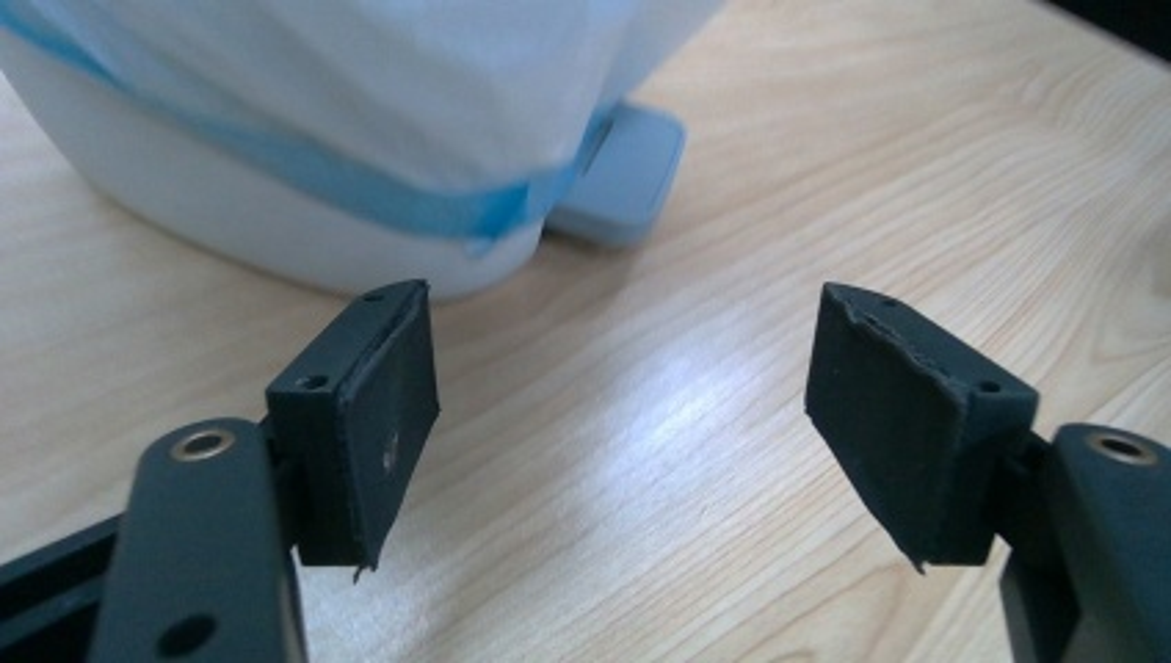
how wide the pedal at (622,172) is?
2.9cm.

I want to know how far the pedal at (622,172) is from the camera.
20.3cm.

